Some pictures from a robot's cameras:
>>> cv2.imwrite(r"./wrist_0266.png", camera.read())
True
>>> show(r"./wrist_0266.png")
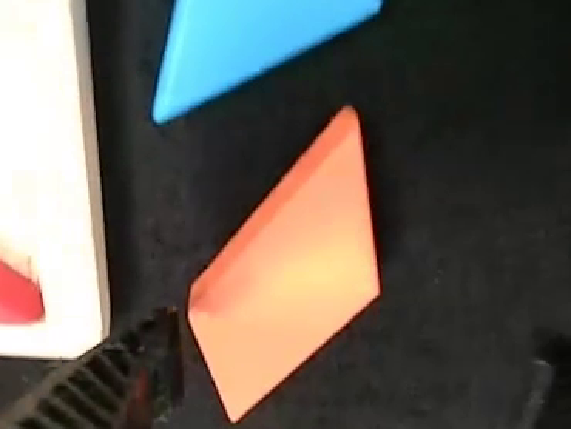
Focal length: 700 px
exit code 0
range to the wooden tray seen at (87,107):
0.10 metres.
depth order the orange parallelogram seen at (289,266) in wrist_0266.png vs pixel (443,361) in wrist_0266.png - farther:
Pixel (443,361) in wrist_0266.png.
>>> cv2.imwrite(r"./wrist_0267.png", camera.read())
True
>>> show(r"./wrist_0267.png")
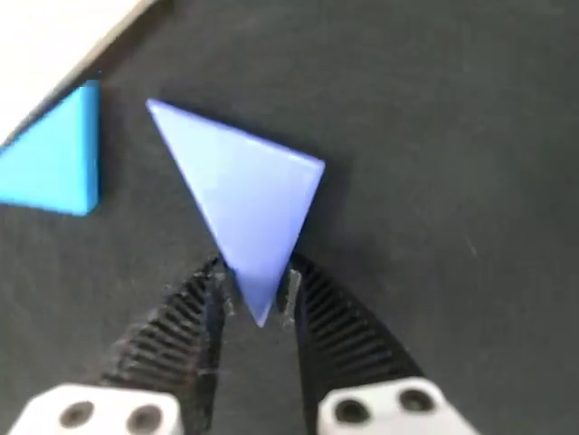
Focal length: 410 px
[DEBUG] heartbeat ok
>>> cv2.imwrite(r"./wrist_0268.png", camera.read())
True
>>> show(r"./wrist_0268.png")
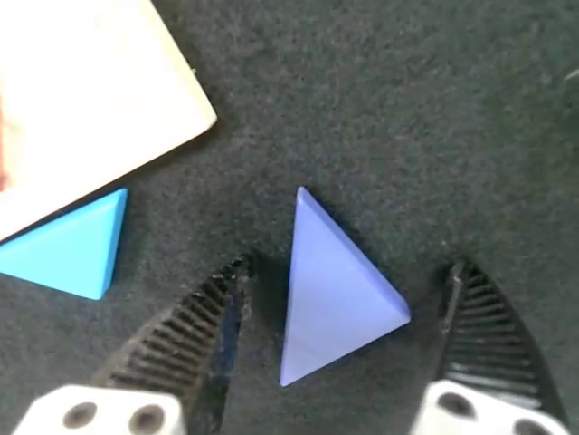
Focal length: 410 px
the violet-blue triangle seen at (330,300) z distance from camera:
0.12 metres.
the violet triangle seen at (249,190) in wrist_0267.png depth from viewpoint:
0.11 metres.
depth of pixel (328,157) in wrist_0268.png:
0.11 metres.
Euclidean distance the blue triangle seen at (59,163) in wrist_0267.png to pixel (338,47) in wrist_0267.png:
0.08 metres.
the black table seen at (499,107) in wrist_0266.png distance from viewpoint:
0.11 metres.
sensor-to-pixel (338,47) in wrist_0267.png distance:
0.11 metres.
